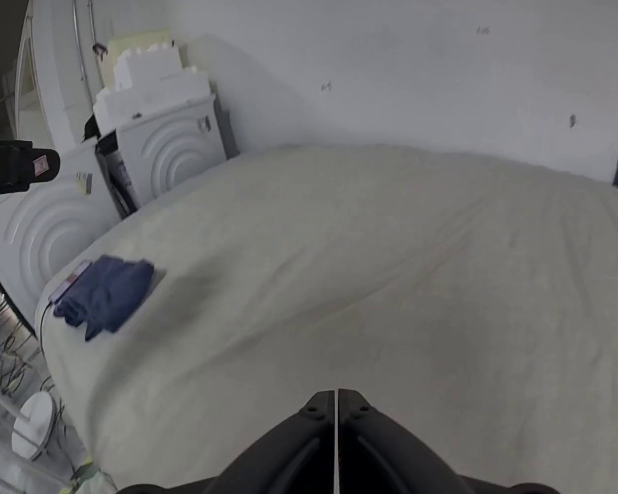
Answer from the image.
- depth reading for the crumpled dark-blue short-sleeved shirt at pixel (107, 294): 43 centimetres
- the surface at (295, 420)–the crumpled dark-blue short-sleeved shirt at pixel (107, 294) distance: 51 centimetres
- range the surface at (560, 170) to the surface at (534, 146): 14 centimetres
